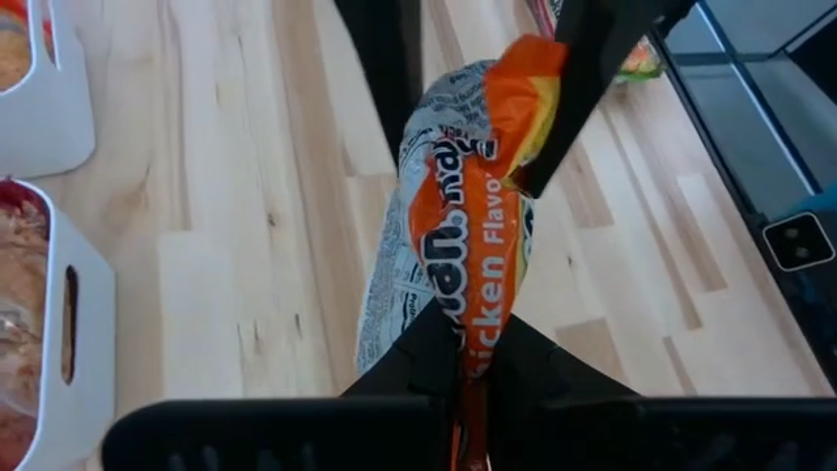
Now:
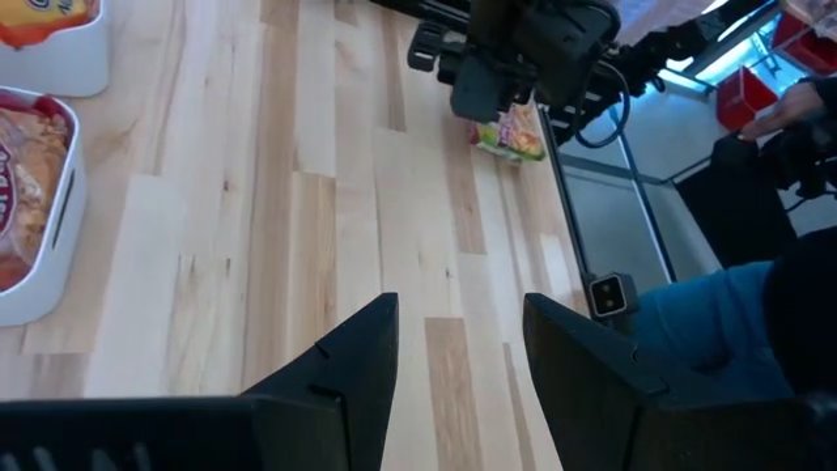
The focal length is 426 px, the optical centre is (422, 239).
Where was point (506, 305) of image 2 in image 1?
[654, 284]
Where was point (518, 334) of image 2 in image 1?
[678, 320]
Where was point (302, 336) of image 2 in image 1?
hidden
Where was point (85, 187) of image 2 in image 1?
[107, 270]
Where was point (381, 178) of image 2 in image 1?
hidden
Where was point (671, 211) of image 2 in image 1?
[786, 86]
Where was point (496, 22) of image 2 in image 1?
moved
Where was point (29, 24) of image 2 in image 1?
out of view
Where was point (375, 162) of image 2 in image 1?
hidden
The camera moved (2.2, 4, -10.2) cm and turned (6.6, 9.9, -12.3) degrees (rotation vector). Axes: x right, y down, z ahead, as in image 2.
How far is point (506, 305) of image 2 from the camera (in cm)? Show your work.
Match in image 1: (654, 284)
Lens distortion: small
With the camera's turn undone = (654, 284) rotated by (-6.6, -9.9, 12.3) degrees = (552, 368)
Disparity in y = 368 - 305 = 63 px
Pixels from centre = 368 - 239 = 129 px
Depth = (focal length * move down - pixels from centre * move ahead) / disparity = (426 * 4 - 129 * (-10.2)) / 63 = (1704 - (-1315.8)) / 63 = 3019.8 / 63 = 47.9 cm
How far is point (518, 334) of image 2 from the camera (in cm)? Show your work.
Match in image 1: (678, 320)
Lens distortion: small
With the camera's turn undone = (678, 320) rotated by (-6.6, -9.9, 12.3) degrees = (567, 407)
Disparity in y = 407 - 334 = 73 px
Pixels from centre = 407 - 239 = 168 px
Depth = (focal length * move down - pixels from centre * move ahead) / disparity = (426 * 4 - 168 * (-10.2)) / 73 = (1704 - (-1713.6)) / 73 = 3417.6 / 73 = 46.8 cm
